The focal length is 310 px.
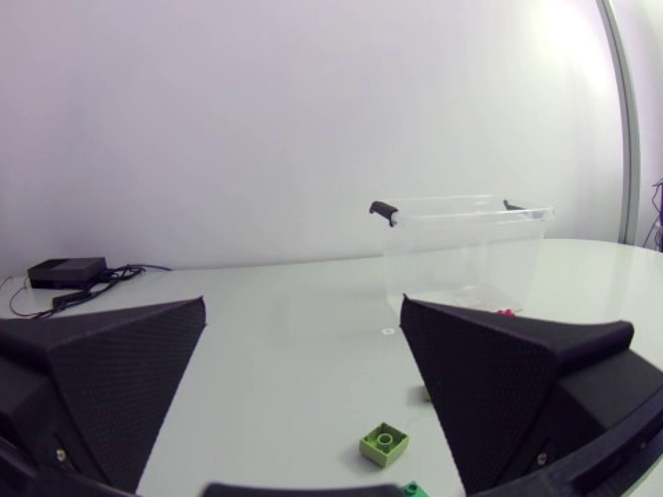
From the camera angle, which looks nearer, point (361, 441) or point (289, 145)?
point (361, 441)

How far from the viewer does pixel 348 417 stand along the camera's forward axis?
0.293 m

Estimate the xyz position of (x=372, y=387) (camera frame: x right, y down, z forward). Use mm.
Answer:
(50, 162, 339)

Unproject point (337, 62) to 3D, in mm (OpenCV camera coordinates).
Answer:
(25, -465, 690)

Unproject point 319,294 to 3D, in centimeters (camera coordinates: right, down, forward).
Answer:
(-2.2, 9.0, 60.7)

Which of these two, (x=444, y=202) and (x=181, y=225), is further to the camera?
(x=181, y=225)

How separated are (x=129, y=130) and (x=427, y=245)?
765mm

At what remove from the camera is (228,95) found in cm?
67.5

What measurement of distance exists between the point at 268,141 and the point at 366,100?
0.271 metres

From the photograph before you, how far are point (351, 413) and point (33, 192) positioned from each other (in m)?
1.066

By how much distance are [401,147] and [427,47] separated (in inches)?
11.99

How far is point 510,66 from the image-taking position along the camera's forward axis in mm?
748

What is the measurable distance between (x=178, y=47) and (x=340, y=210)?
0.614 meters

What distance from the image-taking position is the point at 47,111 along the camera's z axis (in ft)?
1.907

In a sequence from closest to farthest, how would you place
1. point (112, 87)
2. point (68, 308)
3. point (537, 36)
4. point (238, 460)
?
point (238, 460), point (68, 308), point (112, 87), point (537, 36)

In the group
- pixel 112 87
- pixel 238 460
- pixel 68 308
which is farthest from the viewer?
pixel 112 87

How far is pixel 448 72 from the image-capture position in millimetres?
733

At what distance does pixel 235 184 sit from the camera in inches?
29.07

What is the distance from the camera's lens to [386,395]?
0.323 m

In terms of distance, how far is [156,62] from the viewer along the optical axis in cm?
61.6

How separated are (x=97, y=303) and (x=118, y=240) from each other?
24.8cm

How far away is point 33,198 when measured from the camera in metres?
0.644

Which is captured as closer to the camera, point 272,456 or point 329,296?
point 272,456
